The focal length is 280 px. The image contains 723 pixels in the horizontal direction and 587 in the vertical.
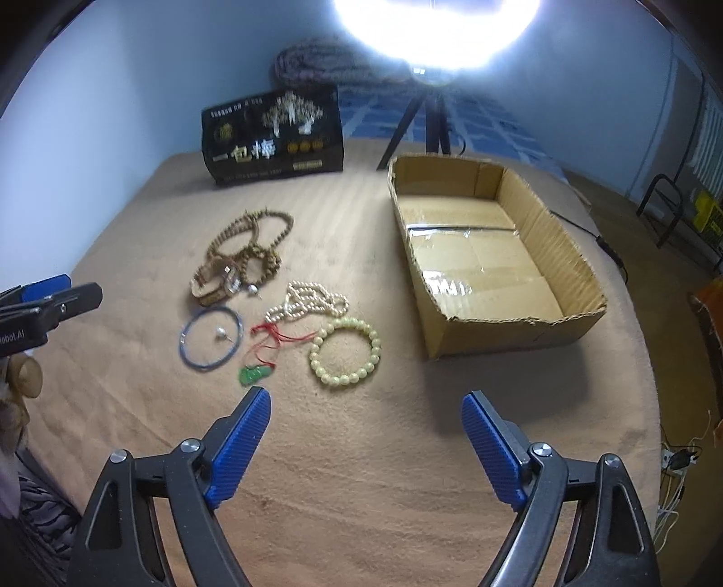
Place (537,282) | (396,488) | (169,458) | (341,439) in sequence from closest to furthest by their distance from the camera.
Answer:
(169,458)
(396,488)
(341,439)
(537,282)

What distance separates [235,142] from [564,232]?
477 millimetres

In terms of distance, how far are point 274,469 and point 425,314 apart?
0.164 metres

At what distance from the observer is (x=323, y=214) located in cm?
34.0

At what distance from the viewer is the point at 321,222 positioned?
1.082ft

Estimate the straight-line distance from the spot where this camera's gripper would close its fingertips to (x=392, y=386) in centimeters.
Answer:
8.8

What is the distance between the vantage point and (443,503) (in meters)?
0.159

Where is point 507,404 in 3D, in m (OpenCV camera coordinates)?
(0.117, 0.075, 0.198)

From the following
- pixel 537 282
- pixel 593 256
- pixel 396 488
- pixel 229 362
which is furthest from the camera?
pixel 593 256

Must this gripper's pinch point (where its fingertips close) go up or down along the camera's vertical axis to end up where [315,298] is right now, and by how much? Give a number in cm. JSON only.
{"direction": "up", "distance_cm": 5.1}

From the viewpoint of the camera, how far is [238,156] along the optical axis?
1.195 feet

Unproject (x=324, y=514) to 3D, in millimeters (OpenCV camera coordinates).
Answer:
(-28, 141, 156)

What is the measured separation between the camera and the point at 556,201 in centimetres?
38.1

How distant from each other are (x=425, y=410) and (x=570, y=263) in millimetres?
207

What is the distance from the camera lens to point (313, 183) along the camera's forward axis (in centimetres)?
39.3

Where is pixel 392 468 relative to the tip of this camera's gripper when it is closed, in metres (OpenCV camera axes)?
(0.020, 0.074, 0.046)

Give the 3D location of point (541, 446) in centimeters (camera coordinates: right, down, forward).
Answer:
(5.7, 4.3, 6.9)

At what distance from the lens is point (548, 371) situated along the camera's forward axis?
21.0cm

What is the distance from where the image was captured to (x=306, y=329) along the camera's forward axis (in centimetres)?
24.3

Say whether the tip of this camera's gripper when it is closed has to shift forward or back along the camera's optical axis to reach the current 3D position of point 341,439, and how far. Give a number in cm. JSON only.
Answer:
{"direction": "forward", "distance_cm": 5.9}

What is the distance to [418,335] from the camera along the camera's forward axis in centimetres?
23.6

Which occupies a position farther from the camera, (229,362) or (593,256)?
(593,256)

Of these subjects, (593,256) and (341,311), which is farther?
(593,256)

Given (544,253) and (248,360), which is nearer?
(248,360)

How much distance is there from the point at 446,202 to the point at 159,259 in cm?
40.9

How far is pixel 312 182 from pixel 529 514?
0.449 meters

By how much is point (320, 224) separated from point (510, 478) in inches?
12.71
